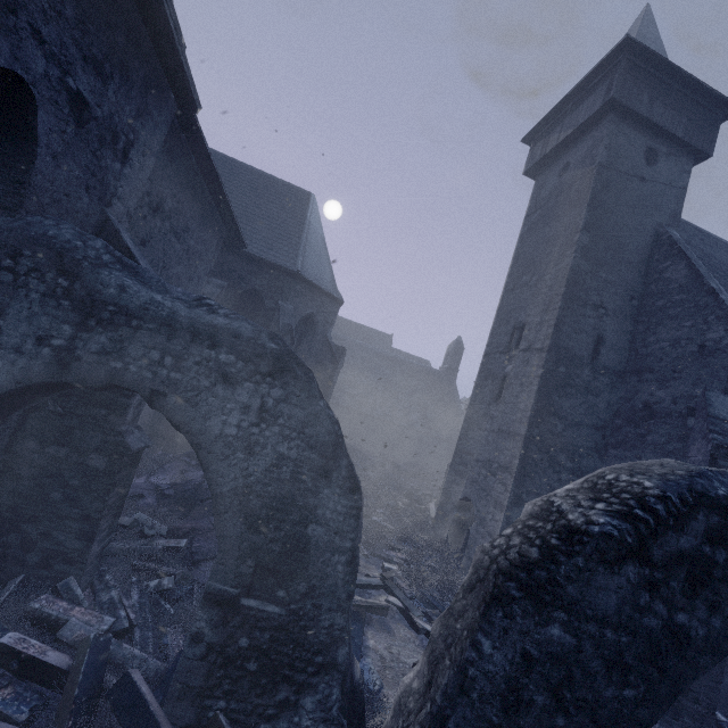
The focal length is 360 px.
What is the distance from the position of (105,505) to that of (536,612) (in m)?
5.10

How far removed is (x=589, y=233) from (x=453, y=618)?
10.5 metres

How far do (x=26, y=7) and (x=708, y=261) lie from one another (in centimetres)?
1481

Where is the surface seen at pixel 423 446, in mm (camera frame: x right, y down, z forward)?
(4894, 6758, 29828)

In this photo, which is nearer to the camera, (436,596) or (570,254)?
(436,596)

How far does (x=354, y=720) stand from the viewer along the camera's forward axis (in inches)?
143

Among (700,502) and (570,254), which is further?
(570,254)

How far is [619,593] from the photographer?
107 inches

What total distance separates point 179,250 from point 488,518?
10150mm

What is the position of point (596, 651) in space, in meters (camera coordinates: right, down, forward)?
(1.71, 2.11, 2.67)

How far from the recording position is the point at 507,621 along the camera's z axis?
8.67 feet

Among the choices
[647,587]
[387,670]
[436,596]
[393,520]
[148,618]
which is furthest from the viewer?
[393,520]

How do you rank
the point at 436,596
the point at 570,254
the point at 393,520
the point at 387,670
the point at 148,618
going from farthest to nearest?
the point at 393,520
the point at 570,254
the point at 436,596
the point at 387,670
the point at 148,618

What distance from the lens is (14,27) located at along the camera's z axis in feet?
9.84

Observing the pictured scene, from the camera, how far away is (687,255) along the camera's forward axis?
9.41 meters

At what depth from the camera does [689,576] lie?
2801 millimetres

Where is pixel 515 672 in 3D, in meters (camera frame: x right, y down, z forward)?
(1.09, 2.22, 2.61)

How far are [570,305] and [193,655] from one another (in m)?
10.4

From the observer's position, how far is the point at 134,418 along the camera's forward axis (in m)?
5.25

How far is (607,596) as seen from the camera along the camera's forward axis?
2.71m

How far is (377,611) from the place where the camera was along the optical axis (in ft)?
21.9

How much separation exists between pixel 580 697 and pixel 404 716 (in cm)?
138

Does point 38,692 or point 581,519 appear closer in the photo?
point 581,519
